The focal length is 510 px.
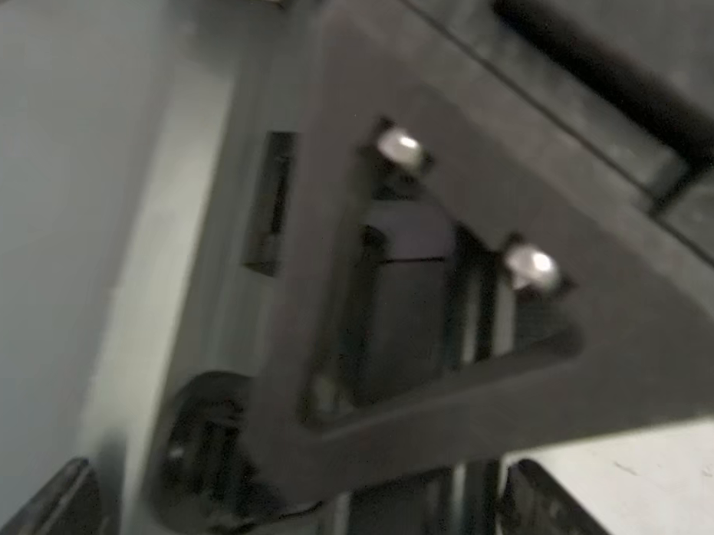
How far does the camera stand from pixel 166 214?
0.373ft

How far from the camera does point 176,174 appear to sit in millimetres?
113

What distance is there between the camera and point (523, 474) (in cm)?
9.3

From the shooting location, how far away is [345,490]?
8.8cm

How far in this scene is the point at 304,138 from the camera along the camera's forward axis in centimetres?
6.8
